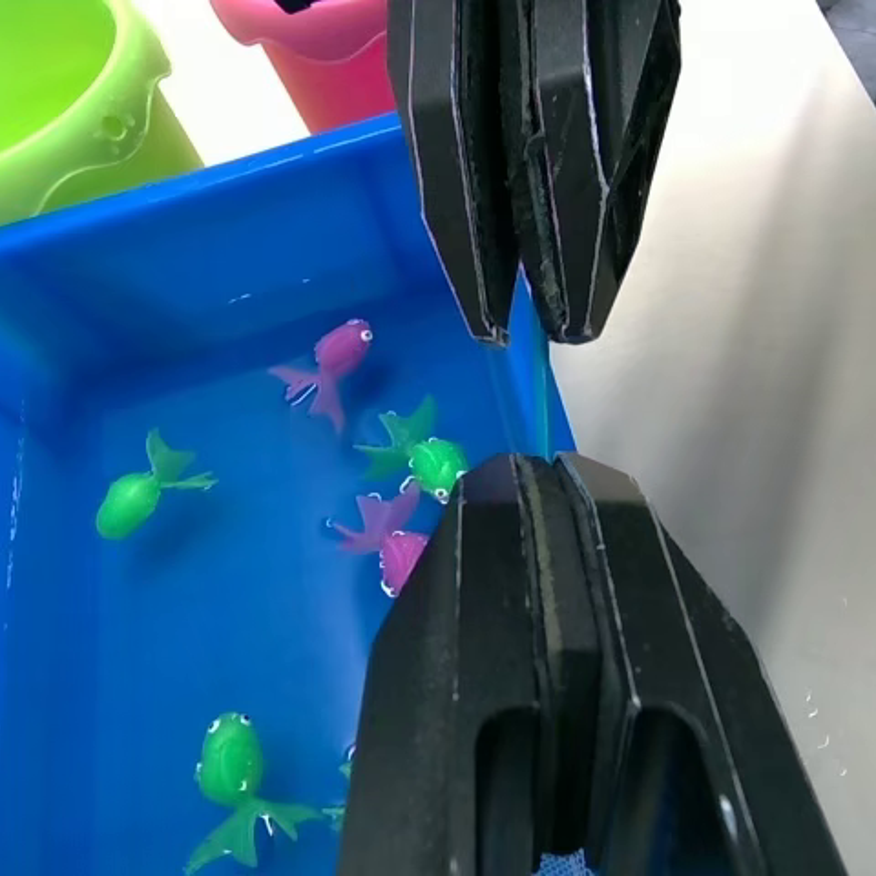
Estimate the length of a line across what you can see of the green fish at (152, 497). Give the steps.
Physical size ≈ 3.5 cm
Endpoints: (126, 535), (187, 450)
Size in pixels = √((187 - 126)² + (535 - 450)²) = 105 px
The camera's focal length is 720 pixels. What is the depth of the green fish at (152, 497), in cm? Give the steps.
Depth = focal length · physical size / size in pixels = 720 · 3.5 / 105 = 24.0 cm
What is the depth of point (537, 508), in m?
0.073
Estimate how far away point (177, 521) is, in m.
0.240
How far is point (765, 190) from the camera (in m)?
0.323
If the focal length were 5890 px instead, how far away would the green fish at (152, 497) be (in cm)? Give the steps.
Depth = focal length · physical size / size in pixels = 5890 · 3.5 / 105 = 196.3 cm
